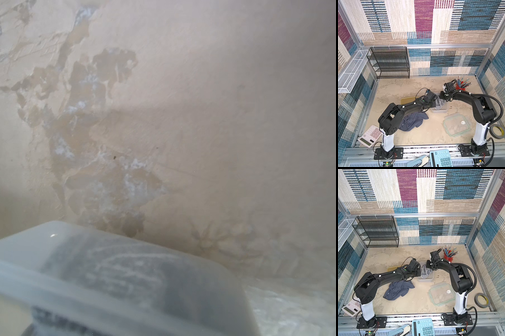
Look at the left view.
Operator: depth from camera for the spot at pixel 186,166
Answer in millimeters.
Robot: 124 millimeters, roughly.
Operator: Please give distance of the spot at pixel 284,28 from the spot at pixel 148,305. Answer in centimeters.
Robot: Straight line: 14.2 centimeters.
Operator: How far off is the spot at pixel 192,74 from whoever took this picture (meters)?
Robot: That's 0.123 meters.
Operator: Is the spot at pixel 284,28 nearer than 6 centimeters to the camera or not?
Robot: No
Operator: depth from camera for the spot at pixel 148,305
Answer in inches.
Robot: Roughly 3.0 inches from the viewpoint.
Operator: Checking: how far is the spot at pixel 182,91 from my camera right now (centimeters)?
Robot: I'd say 12.4 centimeters.
